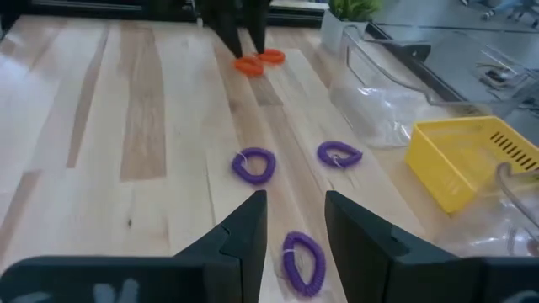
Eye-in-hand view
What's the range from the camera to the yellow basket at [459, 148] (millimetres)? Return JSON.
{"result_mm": 382}
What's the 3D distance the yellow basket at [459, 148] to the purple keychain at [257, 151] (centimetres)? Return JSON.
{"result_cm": 28.7}
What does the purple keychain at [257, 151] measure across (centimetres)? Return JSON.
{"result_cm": 4.5}
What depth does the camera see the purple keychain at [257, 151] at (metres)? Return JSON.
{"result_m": 0.325}
